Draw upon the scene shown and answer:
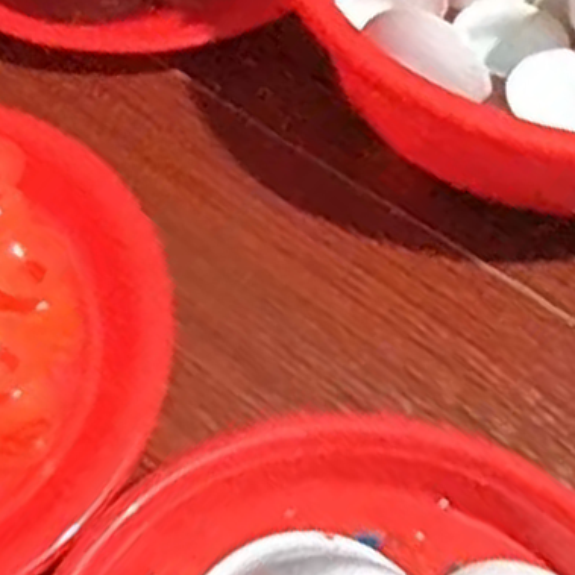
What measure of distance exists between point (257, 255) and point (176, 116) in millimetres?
82

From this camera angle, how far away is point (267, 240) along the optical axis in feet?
1.826

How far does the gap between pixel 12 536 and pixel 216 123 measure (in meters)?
0.228

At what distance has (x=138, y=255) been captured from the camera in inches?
18.98

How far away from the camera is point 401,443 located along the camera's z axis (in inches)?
17.96

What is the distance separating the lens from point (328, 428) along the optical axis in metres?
0.457

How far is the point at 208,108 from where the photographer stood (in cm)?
57.1

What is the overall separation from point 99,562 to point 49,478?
4.4 cm

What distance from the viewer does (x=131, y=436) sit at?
1.484 ft

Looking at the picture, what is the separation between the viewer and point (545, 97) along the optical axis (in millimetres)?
532

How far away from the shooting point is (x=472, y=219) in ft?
1.848

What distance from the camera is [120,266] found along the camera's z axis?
18.81 inches

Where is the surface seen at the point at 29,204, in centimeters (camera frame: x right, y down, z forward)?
(-10.9, -3.5, 47.6)

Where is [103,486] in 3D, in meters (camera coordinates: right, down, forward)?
(-0.070, 0.075, 0.443)

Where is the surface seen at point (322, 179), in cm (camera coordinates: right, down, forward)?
(1.7, -5.3, 56.5)
